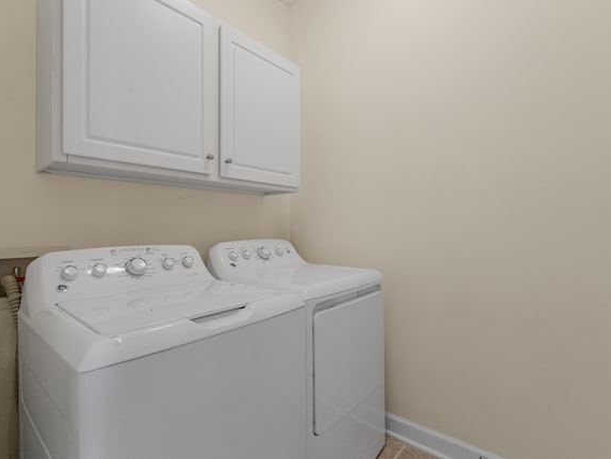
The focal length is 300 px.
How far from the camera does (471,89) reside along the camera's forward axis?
1.40 meters

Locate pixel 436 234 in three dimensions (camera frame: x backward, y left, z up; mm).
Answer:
(-1500, -648, -26)

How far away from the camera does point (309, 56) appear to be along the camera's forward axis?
204 centimetres

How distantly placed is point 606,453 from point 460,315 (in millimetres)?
642

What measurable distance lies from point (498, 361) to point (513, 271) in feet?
1.32

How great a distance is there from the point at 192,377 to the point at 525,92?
5.25 feet

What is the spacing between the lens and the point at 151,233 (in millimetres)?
1437

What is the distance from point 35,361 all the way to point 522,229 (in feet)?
5.72

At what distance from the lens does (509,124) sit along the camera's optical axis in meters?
1.31

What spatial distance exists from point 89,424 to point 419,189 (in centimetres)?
151

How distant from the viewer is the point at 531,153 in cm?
126

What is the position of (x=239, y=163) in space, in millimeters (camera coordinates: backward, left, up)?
(-1434, 308, 309)

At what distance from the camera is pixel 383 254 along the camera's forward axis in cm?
168

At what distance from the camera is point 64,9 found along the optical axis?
0.93m

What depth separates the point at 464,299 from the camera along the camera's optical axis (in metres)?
1.42

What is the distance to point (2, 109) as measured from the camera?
1073mm

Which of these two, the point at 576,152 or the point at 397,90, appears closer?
the point at 576,152

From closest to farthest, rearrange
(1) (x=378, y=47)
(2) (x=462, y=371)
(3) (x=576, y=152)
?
(3) (x=576, y=152), (2) (x=462, y=371), (1) (x=378, y=47)

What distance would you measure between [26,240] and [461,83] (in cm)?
192

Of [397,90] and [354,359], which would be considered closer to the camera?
[354,359]

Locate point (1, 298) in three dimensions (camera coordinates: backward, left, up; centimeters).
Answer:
(-106, 105, -24)

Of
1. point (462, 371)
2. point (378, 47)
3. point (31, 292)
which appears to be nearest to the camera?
point (31, 292)

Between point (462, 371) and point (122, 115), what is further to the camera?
point (462, 371)
